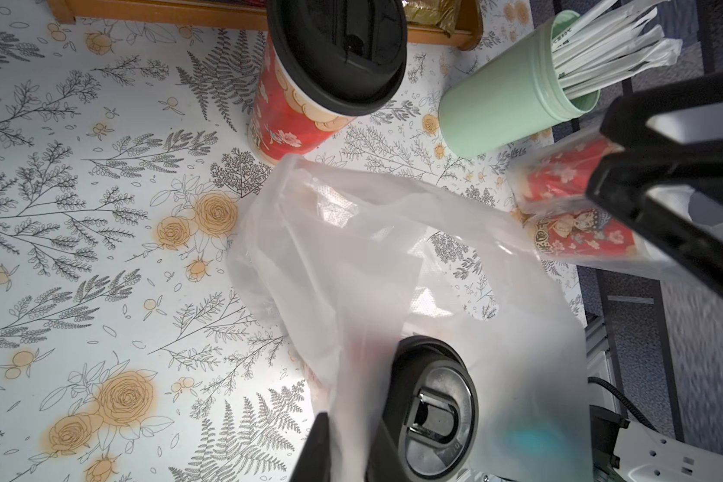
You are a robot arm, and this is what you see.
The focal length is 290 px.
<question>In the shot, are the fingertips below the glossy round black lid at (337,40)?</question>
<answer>yes</answer>
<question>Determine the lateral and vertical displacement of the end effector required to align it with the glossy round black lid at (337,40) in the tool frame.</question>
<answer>left by 0.3 cm, up by 11.4 cm</answer>
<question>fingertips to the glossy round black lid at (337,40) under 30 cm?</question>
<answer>yes</answer>
